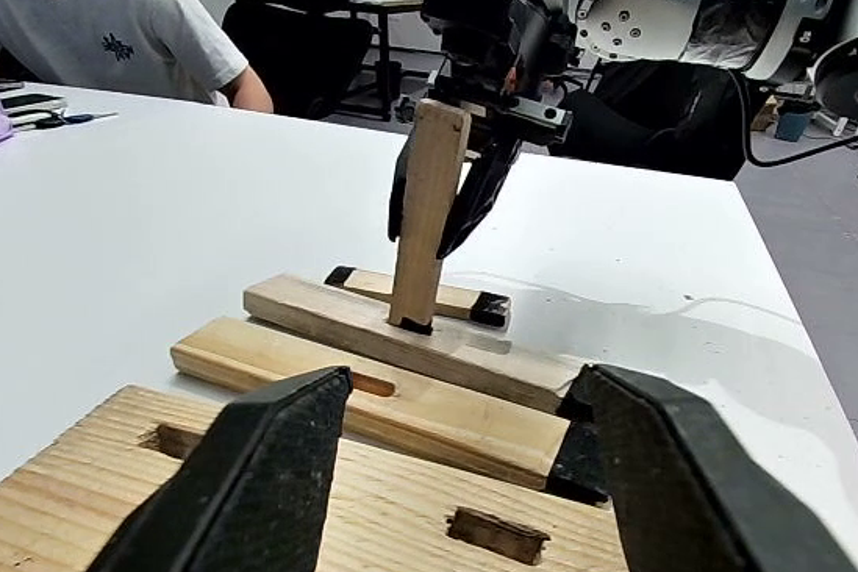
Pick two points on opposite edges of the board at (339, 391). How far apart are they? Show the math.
Real size: about 20.7 cm
Opposite edges: (180, 342), (555, 457)
Size in pixels = sqrt((555 - 180)^2 + (457 - 342)^2) = 392 px
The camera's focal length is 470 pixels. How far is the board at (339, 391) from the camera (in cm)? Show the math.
Distance from the camera = focal length * real size / size in pixels = 470 * 20.7 / 392 = 24.8 cm
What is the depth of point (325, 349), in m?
0.263
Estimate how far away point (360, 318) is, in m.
0.285
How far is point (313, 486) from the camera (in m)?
0.081
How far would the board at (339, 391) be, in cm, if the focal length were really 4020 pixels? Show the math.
Distance from the camera = focal length * real size / size in pixels = 4020 * 20.7 / 392 = 212.3 cm
